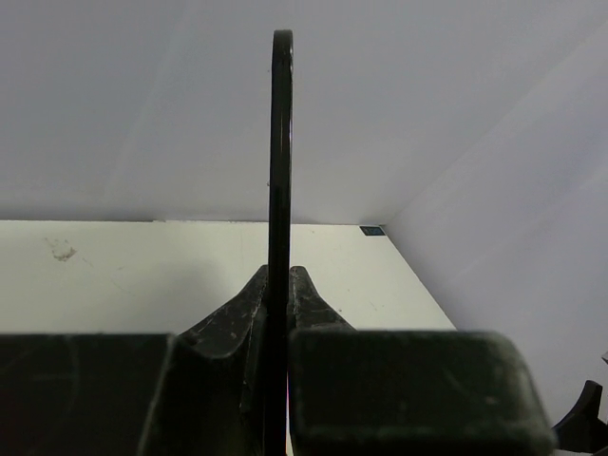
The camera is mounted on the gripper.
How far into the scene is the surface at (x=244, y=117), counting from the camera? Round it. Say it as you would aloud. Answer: fifty-two centimetres
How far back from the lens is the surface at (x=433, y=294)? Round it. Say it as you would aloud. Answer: one hundred four centimetres
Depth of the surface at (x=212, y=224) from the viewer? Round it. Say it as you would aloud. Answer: sixty-seven centimetres
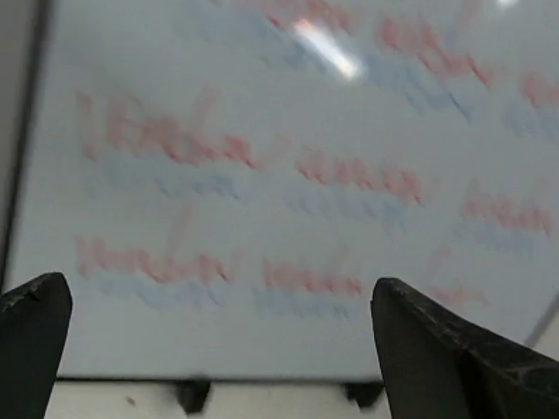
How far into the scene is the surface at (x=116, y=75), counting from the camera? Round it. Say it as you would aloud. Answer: twenty-four centimetres
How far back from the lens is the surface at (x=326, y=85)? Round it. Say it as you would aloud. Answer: twenty-nine centimetres
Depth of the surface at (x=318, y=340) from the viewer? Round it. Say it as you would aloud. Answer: thirty-eight centimetres
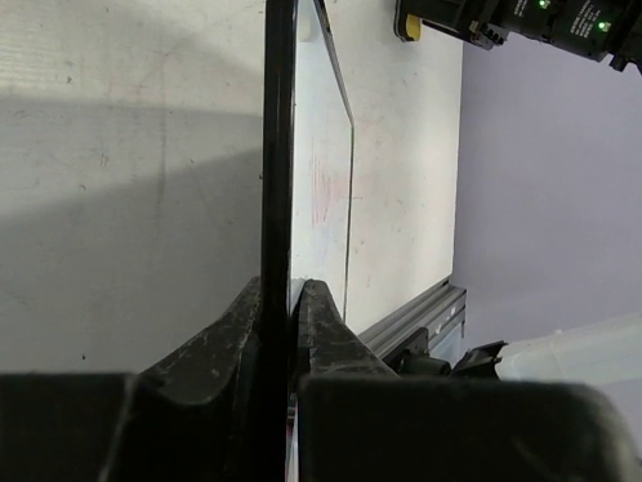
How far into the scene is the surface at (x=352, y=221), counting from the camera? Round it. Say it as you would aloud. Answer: fifty-three centimetres
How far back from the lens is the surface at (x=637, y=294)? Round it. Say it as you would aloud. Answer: seventy-seven centimetres
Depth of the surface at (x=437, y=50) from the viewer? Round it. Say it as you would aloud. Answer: sixty-nine centimetres
